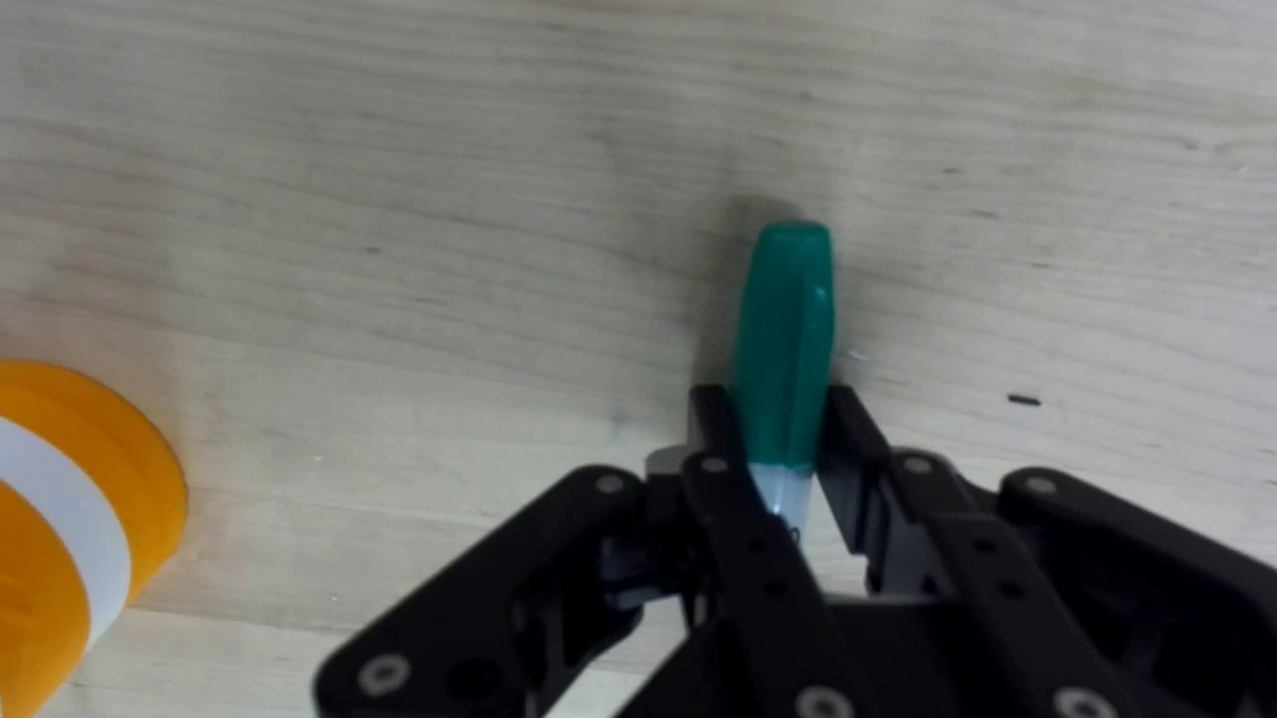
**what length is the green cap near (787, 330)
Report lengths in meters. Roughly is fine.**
about 0.05 meters

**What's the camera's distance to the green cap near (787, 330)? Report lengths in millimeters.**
about 148 millimeters

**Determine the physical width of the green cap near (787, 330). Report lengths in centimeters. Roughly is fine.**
about 2 centimeters

